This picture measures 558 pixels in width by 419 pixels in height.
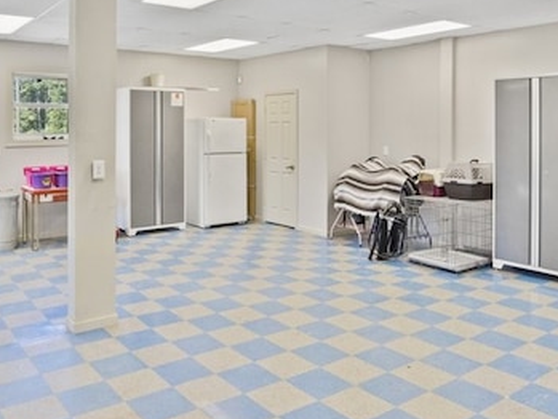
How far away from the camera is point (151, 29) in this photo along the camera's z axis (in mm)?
6321

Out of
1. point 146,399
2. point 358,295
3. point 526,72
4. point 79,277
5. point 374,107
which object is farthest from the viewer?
point 374,107

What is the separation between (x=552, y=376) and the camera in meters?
3.37

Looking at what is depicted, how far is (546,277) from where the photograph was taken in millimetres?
5620

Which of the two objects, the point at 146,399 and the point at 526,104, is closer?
the point at 146,399

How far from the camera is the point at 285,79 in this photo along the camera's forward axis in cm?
832

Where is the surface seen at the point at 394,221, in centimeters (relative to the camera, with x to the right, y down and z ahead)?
(131, 13, 659)

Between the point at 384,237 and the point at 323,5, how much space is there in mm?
2672

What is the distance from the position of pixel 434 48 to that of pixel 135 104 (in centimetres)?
397

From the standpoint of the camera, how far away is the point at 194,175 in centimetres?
846

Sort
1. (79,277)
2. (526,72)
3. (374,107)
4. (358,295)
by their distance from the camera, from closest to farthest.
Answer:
1. (79,277)
2. (358,295)
3. (526,72)
4. (374,107)

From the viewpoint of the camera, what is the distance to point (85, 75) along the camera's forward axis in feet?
12.6

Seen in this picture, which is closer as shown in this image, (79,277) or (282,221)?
(79,277)

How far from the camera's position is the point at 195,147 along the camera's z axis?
8401 millimetres

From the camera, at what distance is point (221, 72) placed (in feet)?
29.8

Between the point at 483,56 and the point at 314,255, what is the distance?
9.98ft

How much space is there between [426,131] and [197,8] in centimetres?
353

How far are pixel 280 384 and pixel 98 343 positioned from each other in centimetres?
136

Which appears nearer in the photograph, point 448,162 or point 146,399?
point 146,399

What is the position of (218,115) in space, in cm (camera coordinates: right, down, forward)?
(-99, -151, 917)

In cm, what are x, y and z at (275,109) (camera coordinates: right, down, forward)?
(-6, -150, 857)

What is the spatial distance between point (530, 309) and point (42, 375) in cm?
364

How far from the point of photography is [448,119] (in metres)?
7.10
